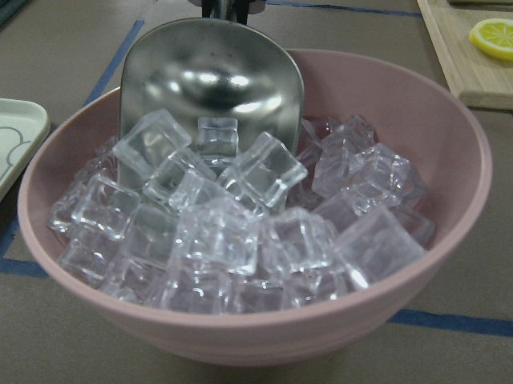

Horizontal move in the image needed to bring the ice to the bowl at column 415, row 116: right.
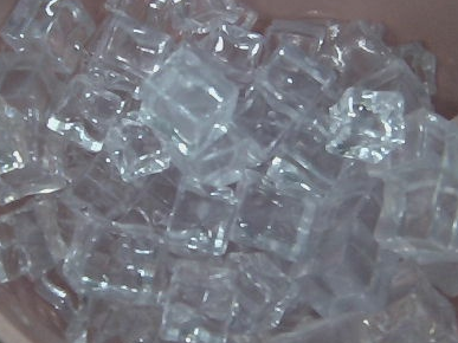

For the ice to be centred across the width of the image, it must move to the left.
